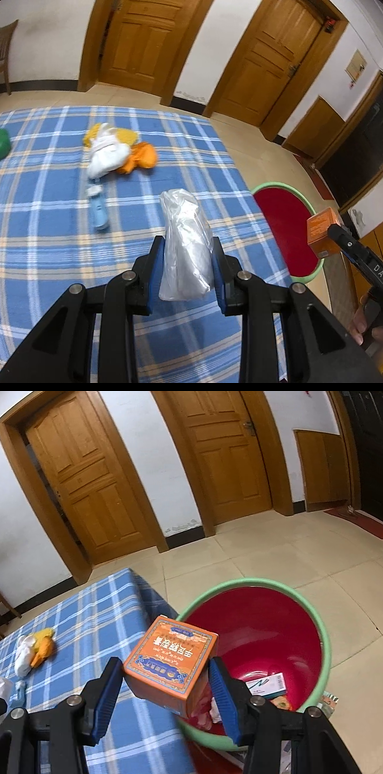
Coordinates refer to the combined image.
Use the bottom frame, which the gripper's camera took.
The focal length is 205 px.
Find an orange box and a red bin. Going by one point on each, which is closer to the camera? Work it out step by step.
Orange box: at (170, 661), depth ≈ 11.4 cm
Red bin: at (263, 631), depth ≈ 35.3 cm
Compare the depths: 11.4 < 35.3
Answer: orange box
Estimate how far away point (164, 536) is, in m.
1.72
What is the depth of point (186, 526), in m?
1.67
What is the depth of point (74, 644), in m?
0.33
